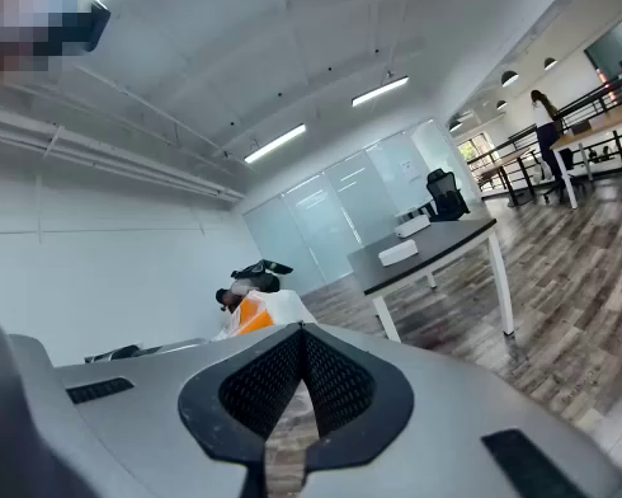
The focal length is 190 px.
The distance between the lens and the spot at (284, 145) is 394 cm.
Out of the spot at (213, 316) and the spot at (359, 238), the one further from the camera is the spot at (359, 238).
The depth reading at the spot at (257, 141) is 351 cm.
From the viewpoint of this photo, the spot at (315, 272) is 424 cm away.
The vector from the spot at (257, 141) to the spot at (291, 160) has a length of 87 cm.
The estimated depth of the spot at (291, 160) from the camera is 400 cm.
